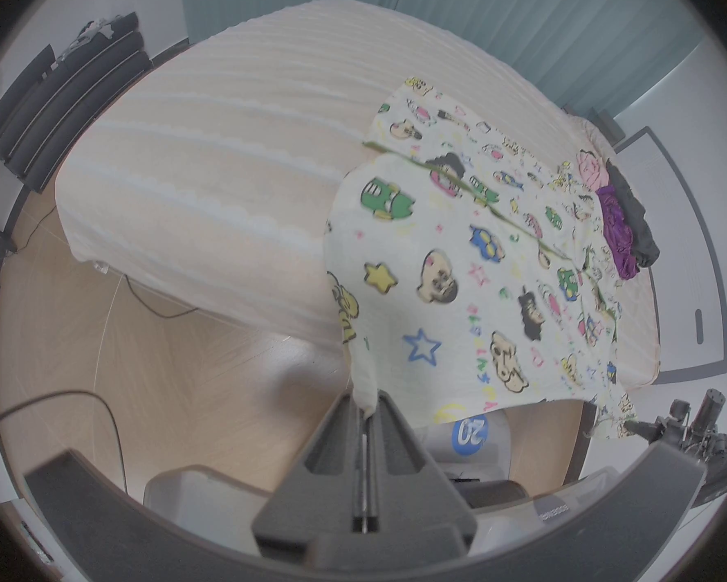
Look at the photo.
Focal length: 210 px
Query: Estimate the camera's range to the spot at pixel (344, 101).
Result: about 222 mm
Query: Camera distance of the spot at pixel (261, 262)?
Result: about 162 mm
Query: What's the depth to the spot at pixel (401, 262)?
Result: about 153 mm
Query: What's the camera's distance to the spot at pixel (468, 261)?
Result: about 176 mm
Query: For the spot at pixel (318, 120) and the spot at pixel (237, 345), which is farther from the camera?
Result: the spot at pixel (237, 345)
Query: Find the distance between the spot at pixel (345, 218) and the camera.
Result: about 157 mm
Query: If I drew a straight line from the spot at pixel (345, 218) to the spot at pixel (344, 101), how long would it be?
Result: about 209 mm
